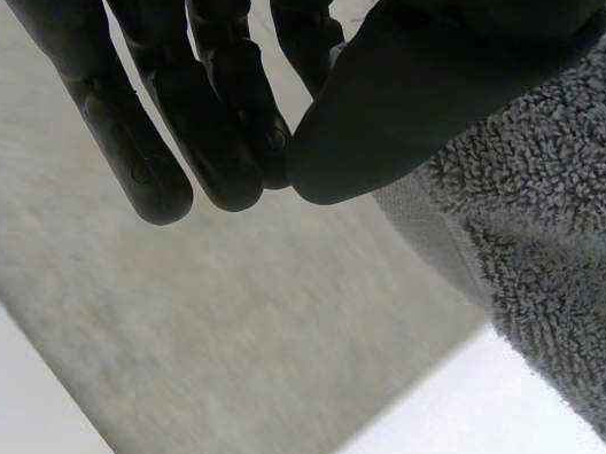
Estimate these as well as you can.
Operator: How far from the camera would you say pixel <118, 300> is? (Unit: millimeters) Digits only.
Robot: 651
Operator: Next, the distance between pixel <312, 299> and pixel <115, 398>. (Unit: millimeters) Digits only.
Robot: 322
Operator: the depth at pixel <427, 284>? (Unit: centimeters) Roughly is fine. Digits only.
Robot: 72
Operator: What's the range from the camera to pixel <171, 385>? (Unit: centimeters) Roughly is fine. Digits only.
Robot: 66
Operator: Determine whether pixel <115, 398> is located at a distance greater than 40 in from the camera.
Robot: no
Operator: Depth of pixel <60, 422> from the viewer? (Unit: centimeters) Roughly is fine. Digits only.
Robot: 60
